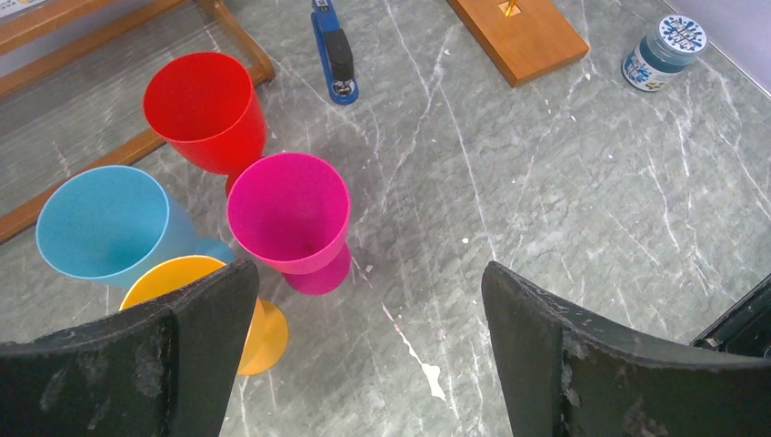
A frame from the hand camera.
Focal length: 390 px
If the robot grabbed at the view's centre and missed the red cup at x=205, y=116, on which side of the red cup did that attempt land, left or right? right
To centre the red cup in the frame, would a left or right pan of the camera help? left
